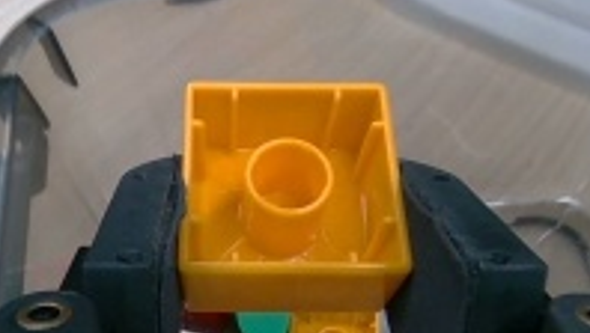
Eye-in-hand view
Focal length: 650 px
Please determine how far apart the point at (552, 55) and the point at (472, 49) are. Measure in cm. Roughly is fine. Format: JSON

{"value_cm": 4}

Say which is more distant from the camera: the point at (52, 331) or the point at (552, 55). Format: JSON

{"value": "point at (552, 55)"}

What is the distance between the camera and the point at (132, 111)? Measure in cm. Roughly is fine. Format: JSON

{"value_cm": 21}

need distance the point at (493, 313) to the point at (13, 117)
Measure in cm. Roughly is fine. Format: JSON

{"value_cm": 13}

